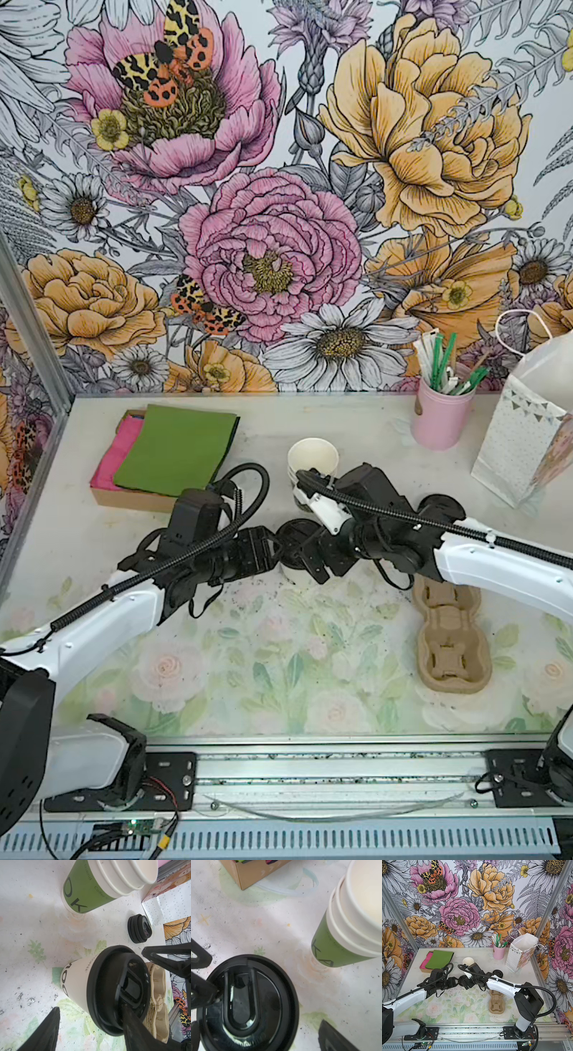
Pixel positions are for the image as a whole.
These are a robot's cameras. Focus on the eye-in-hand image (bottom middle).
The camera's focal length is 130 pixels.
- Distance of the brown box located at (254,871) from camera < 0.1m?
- no
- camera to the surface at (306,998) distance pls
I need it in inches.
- 8.7in
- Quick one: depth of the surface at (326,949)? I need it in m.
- 0.179m
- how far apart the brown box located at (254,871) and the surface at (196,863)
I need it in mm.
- 171mm
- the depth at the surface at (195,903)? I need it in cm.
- 24.4cm
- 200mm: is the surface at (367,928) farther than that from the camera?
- no
